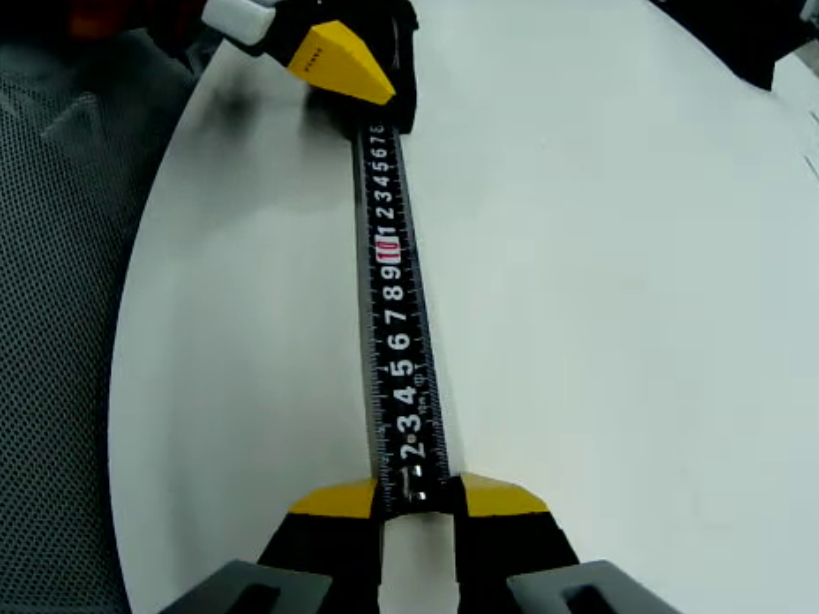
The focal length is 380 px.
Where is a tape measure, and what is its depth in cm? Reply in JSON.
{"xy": [403, 408], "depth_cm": 12.3}
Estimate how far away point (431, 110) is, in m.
0.201
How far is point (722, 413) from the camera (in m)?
0.121
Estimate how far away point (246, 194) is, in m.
0.184
